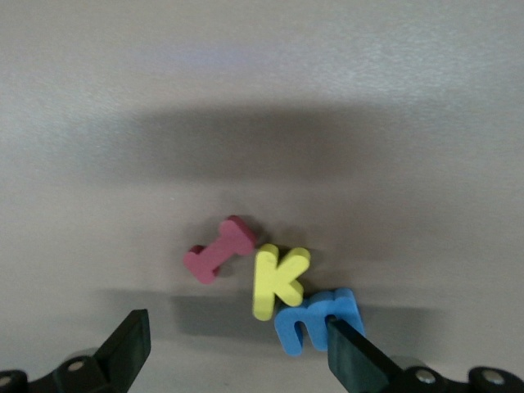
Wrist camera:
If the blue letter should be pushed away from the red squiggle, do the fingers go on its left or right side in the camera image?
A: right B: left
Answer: B
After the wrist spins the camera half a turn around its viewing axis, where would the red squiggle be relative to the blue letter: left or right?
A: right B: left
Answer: A
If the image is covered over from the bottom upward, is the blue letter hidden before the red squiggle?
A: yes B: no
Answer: A
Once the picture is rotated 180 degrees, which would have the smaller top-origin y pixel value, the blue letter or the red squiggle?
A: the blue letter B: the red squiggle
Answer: A
